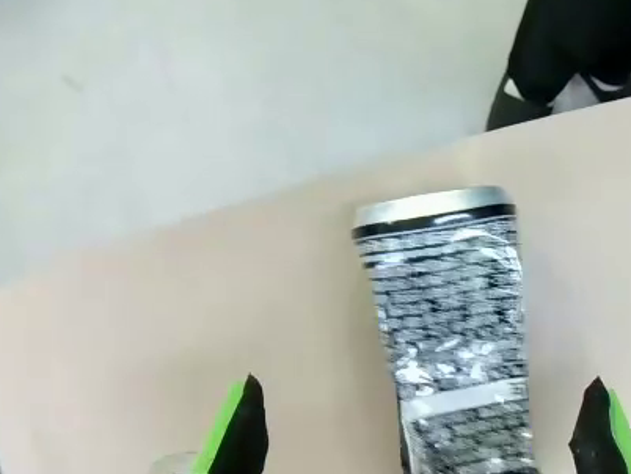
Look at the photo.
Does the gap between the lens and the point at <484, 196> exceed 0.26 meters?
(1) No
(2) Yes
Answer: (1) No
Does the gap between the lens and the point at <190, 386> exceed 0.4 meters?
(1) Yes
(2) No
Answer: (2) No
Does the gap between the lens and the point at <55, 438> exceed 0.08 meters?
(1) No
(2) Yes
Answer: (2) Yes
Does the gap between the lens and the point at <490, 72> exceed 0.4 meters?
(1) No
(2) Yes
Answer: (2) Yes
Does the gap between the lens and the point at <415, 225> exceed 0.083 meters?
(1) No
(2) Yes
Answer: (2) Yes
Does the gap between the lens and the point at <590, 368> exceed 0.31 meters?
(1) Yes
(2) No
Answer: (2) No
